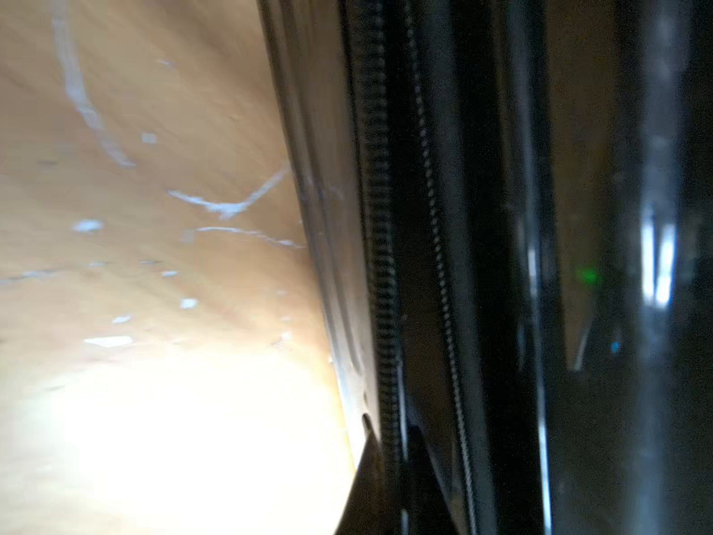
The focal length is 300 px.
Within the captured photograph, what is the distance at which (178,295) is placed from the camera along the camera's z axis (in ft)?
0.486

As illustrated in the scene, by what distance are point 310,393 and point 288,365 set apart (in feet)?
0.078

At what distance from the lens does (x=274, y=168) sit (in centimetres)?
15.9

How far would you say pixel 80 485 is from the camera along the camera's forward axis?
0.142m

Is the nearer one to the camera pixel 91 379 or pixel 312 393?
pixel 91 379

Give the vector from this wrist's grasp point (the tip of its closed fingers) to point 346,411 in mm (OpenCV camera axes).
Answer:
(-15, 38, 102)

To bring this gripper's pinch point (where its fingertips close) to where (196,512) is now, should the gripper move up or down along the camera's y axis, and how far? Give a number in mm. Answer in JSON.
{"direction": "down", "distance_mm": 70}

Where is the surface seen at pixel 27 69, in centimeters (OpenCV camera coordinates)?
(-11.7, -6.7, 11.9)

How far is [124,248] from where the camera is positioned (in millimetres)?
137

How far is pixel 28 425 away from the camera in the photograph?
0.132m

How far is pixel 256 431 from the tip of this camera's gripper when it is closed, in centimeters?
10.8

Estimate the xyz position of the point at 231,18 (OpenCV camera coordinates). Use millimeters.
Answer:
(-57, -108, 144)

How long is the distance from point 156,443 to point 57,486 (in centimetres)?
3.5

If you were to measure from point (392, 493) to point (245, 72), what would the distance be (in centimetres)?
16.9

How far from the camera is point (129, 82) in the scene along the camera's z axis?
131mm

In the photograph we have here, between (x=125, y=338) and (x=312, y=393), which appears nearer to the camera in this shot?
(x=125, y=338)

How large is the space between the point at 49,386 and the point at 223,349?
2.47 inches

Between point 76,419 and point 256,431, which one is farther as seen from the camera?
point 256,431

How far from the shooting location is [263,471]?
17.9 centimetres

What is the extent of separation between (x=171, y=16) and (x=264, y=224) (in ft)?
0.290

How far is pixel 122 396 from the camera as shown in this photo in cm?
14.4

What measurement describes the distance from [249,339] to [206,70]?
12.2 cm

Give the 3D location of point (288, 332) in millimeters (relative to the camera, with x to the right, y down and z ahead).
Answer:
(-38, 35, 174)

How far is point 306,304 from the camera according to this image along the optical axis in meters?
0.177
